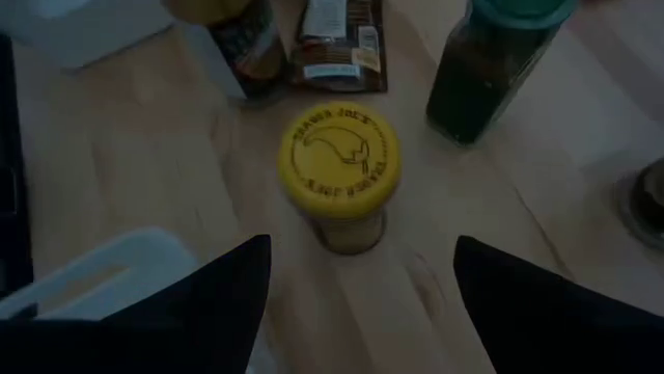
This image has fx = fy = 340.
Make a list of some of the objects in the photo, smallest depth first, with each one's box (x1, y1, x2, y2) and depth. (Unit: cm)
- yellow lid jar: [278, 102, 400, 255]; 12.8 cm
- green lid spice jar: [426, 0, 577, 145]; 16.9 cm
- black electronic device: [0, 34, 33, 298]; 24.1 cm
- brown snack packet: [292, 0, 387, 92]; 26.6 cm
- white plastic container: [0, 0, 173, 69]; 27.0 cm

